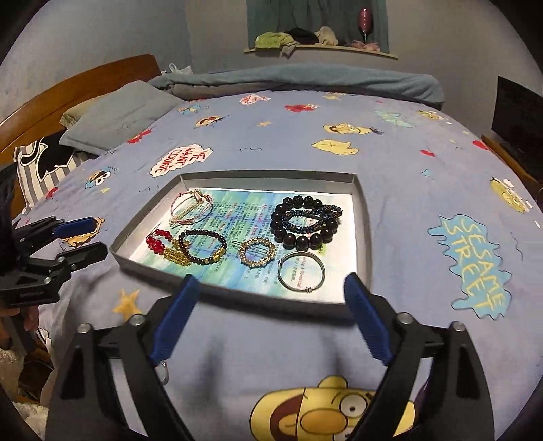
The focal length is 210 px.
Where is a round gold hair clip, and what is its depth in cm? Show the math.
Pixel: (255, 241)
Edge pixels: (239, 255), (275, 249)
Size in the image = √((275 − 239)² + (255 − 249)²) = 36 px
Actual size ≈ 4.0 cm
Depth = focal length × actual size ÷ size in the image = 210 × 4.0 ÷ 36 = 23.3 cm
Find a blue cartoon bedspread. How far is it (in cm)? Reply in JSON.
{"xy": [259, 382], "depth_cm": 13.3}
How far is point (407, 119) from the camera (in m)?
0.545
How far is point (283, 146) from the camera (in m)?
0.434
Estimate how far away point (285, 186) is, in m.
0.305
